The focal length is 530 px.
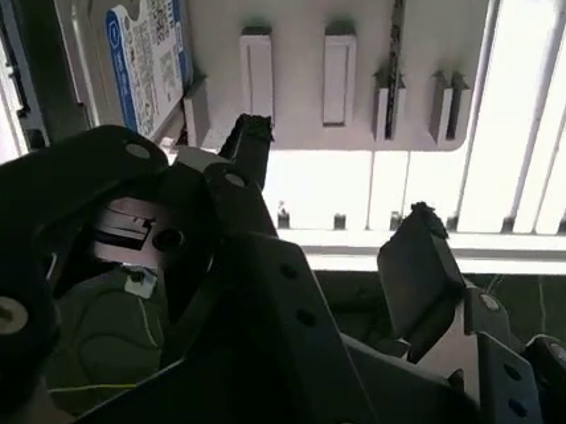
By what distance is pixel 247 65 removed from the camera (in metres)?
0.30

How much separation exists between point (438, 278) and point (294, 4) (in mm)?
212

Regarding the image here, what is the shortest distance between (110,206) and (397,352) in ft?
0.23

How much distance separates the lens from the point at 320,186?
35.9 centimetres

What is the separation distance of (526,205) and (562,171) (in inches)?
1.27

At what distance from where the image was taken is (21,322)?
6.2 centimetres

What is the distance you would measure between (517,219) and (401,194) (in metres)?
0.09

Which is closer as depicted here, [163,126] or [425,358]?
[425,358]

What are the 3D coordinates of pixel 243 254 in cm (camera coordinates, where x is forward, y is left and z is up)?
(8.9, 0.6, -0.7)

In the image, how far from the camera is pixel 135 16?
0.709ft

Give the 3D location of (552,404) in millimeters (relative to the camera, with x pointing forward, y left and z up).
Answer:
(101, -54, -38)

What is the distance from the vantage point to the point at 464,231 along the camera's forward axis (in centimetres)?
37.0

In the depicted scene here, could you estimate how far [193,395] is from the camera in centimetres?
7.0

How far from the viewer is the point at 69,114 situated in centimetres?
17.5

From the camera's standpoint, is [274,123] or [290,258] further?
[274,123]

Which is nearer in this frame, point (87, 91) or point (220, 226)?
point (220, 226)

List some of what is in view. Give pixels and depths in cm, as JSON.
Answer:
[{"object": "disk", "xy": [140, 50], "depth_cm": 22.4}]

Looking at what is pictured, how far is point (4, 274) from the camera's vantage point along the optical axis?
67 mm
